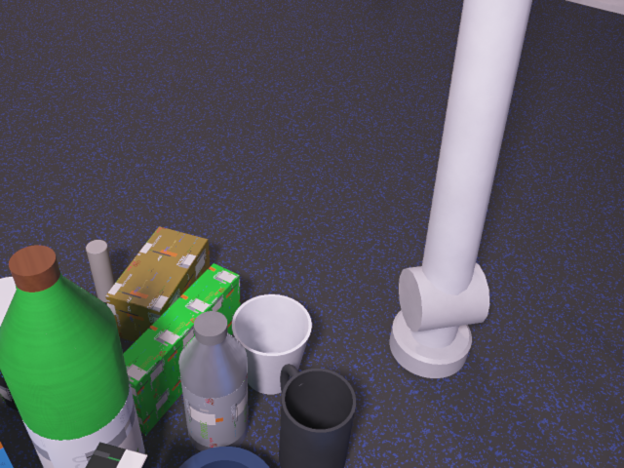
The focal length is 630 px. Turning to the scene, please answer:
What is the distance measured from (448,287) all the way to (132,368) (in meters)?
0.340

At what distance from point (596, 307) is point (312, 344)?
1.289 feet

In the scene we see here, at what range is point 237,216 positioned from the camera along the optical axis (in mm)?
955

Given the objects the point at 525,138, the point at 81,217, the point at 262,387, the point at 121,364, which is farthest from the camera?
the point at 525,138

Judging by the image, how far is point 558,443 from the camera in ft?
2.300

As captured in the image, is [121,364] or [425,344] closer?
[121,364]

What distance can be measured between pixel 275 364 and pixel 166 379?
11.7 cm

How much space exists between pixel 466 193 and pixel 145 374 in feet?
1.190

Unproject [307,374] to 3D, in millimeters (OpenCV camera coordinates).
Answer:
(-4, 139, 626)

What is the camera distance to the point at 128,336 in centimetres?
76.6

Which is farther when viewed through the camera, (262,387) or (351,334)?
(351,334)

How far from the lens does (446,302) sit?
27.12 inches

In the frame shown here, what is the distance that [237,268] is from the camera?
874 millimetres

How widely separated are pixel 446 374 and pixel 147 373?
1.130ft

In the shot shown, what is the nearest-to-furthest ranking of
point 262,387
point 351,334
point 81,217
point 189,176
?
point 262,387, point 351,334, point 81,217, point 189,176

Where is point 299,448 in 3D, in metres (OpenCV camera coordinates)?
(-0.012, 0.203, 0.600)

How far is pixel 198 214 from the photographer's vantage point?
953 mm

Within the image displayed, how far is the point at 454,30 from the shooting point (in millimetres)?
1509

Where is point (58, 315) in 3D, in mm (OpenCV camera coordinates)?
(-177, 57, 444)

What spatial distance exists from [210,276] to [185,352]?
149 mm

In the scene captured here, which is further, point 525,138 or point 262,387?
point 525,138

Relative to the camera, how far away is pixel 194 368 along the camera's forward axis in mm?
586

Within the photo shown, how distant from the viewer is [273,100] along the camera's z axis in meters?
1.216
